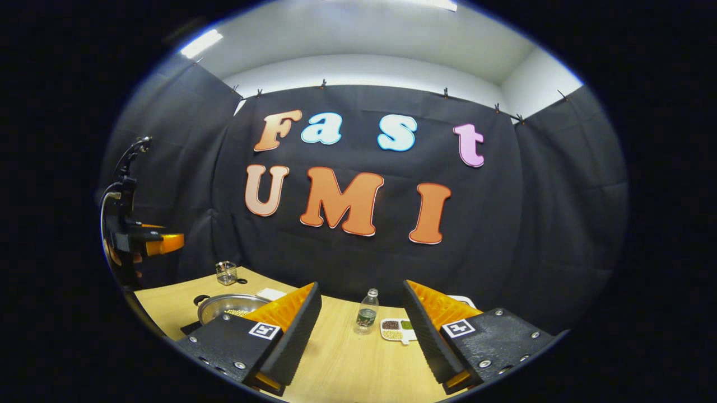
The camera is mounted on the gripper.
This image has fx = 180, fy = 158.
**Determine the distance from the surface at (x=279, y=94) to the surface at (x=465, y=164). No need to be exact. Tell me briefly.**
It comes to 1.17 m.

**Could you work out the distance between the surface at (x=289, y=105) and the surface at (x=472, y=171)? No need to be exact. Tell me briefly.**
roughly 1.05 m

**Where along the depth axis is the surface at (x=279, y=94), counting from the camera? No need to be exact. Tell me briefly.**
Looks like 0.84 m.

**Where along the depth axis is the surface at (x=472, y=171), counting from the camera? No need to be exact. Tell me briefly.**
About 0.70 m.

**Work out which of the surface at (x=289, y=105) and the surface at (x=465, y=164) is closer to the camera. Tell me briefly.**
The surface at (x=465, y=164) is nearer the lens.

**How far back from the lens is the surface at (x=367, y=149)? No need to be exact. Tell me briefly.**
Estimated at 0.78 m.

